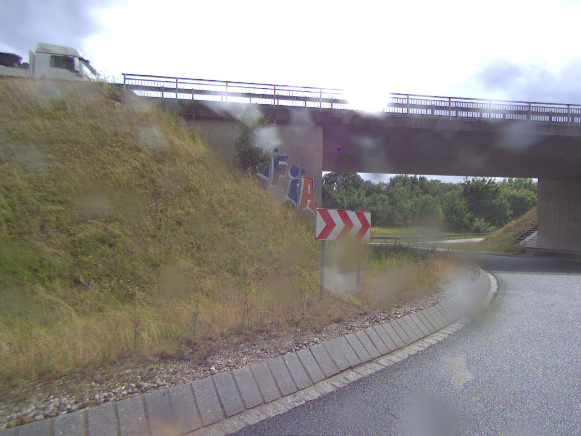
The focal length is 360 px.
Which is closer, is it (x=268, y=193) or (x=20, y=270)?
(x=20, y=270)

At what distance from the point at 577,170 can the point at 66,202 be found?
102 feet

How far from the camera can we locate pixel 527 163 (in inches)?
874

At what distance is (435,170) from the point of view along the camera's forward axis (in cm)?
2637

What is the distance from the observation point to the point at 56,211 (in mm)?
7406

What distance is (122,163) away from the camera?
31.5 ft

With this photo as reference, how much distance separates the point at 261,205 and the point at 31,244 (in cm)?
628

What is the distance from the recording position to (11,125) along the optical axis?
406 inches

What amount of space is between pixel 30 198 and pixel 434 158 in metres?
19.6

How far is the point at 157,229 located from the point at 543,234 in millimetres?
31266

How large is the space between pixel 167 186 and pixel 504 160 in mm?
19868

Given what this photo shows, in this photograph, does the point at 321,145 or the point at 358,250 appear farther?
the point at 321,145

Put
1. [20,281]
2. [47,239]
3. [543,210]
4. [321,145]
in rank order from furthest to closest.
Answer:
1. [543,210]
2. [321,145]
3. [47,239]
4. [20,281]

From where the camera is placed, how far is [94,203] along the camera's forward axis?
7876 millimetres

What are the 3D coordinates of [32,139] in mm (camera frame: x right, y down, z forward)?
(-7031, -2049, 9848)

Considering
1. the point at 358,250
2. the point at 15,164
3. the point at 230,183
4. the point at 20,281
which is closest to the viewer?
the point at 20,281

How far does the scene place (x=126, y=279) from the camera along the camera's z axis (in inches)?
249

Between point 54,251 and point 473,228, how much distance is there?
7503 cm

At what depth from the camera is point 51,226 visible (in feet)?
22.7

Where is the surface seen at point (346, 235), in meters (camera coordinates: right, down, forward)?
(1.04, 0.30, 6.53)

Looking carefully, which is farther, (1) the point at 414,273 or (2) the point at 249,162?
(2) the point at 249,162

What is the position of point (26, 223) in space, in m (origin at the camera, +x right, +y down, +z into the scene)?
(-5.12, 0.10, 7.01)

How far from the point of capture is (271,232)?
33.0 feet
